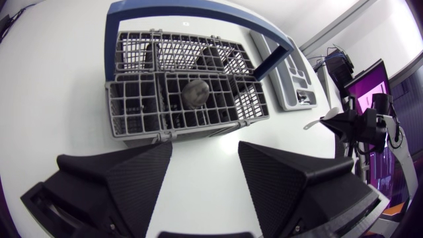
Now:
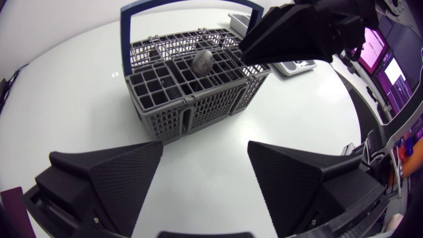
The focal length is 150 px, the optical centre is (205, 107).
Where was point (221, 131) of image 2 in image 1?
[194, 151]
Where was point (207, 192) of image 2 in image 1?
[161, 204]
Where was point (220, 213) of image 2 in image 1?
[168, 224]
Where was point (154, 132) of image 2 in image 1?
[125, 144]
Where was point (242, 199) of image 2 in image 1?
[191, 219]
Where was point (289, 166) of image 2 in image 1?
on the gripper
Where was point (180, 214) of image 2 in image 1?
hidden
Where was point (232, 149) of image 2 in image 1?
[199, 172]
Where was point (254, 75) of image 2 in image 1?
[247, 120]
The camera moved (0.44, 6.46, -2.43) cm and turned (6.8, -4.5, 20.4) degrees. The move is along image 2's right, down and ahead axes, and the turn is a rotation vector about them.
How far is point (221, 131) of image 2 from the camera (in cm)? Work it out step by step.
Same point in image 1: (194, 151)
Lens distortion: small
With the camera's turn undone = (194, 151) rotated by (-6.8, 4.5, -20.4) degrees = (225, 170)
Disparity in y = 170 - 131 = 39 px
Pixels from centre = 170 - 107 = 63 px
Depth = (focal length · move down - pixels from centre · move ahead) / disparity = (150 · 6.46 - 63 · (-2.43)) / 39 = (969 - (-153.09)) / 39 = 1122.09 / 39 = 28.8 cm
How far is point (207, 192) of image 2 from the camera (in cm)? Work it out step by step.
Same point in image 1: (161, 204)
Lens distortion: too large to triangulate
Depth by eye ≈ 21.8 cm
